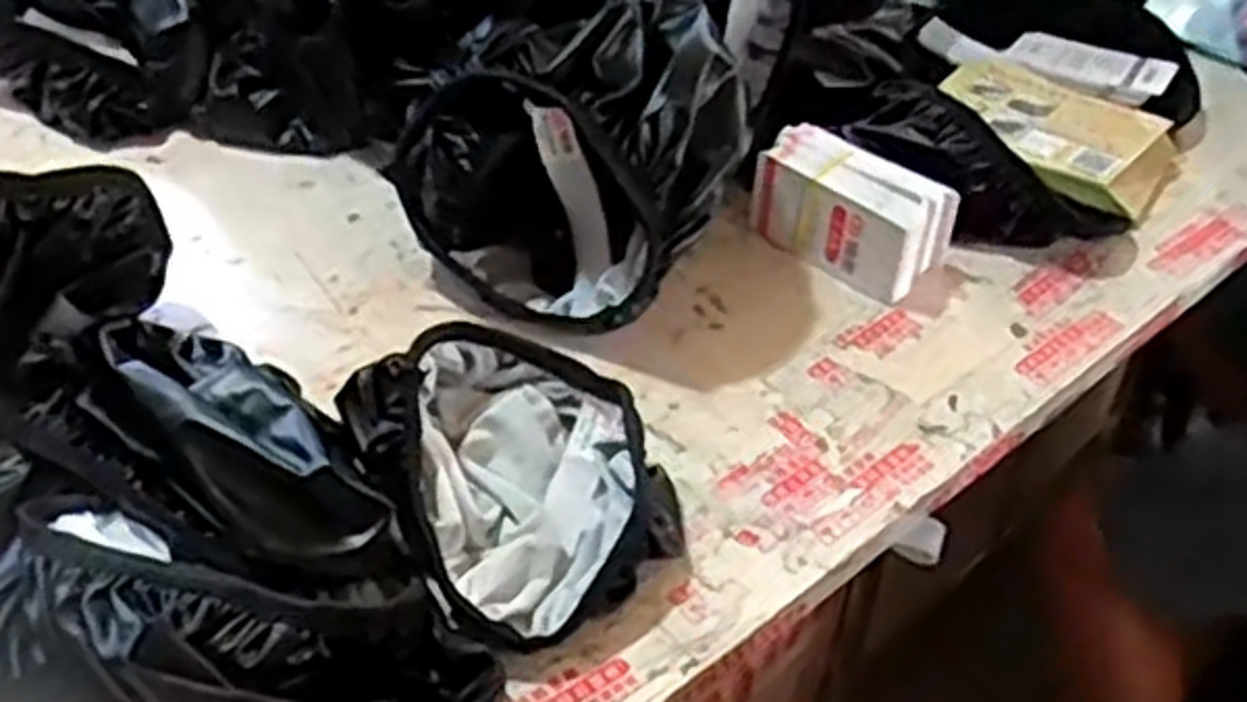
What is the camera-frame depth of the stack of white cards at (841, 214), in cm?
74.0
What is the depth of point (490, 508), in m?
0.542
